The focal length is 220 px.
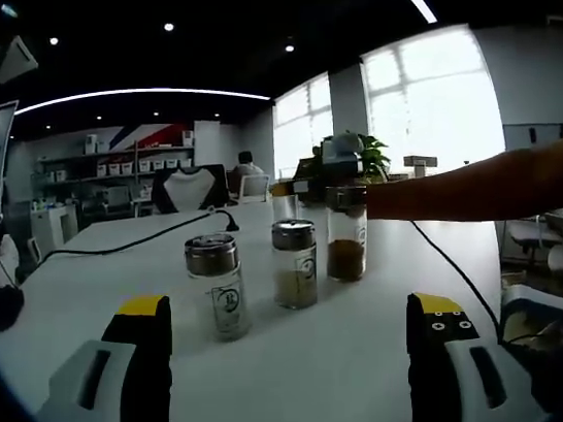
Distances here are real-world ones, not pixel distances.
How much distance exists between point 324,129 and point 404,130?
4.565 feet

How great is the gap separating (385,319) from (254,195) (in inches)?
102.06

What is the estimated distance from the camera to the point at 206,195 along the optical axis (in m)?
1.174

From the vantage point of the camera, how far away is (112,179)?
366.3cm

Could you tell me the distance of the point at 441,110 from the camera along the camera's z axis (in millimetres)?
1677

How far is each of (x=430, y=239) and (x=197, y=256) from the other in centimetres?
44.2

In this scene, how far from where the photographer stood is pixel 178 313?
199 mm

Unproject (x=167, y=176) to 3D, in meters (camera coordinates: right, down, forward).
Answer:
(-0.675, -0.195, 1.144)

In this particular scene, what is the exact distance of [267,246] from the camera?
44.0 centimetres

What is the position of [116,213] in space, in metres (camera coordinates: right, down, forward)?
(-3.030, 0.069, 3.114)

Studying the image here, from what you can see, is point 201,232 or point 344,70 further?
point 344,70

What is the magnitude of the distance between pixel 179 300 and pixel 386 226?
0.512 m

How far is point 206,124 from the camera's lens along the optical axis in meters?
4.914

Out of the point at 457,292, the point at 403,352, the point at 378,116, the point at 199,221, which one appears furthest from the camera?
the point at 378,116

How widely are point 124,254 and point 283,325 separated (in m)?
0.393

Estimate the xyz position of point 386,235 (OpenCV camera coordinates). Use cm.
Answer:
(23.7, 5.8, 44.9)

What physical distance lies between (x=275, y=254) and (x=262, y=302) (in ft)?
0.207

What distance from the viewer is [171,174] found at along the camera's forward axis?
1.157m

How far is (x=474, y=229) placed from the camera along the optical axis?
1.283ft

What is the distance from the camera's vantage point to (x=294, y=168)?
156.08 inches

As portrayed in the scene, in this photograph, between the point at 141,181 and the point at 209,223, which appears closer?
the point at 209,223

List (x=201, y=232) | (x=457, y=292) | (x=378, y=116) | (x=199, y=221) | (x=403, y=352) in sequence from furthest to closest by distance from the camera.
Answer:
(x=378, y=116)
(x=199, y=221)
(x=201, y=232)
(x=457, y=292)
(x=403, y=352)

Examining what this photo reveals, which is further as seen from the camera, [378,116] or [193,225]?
[378,116]
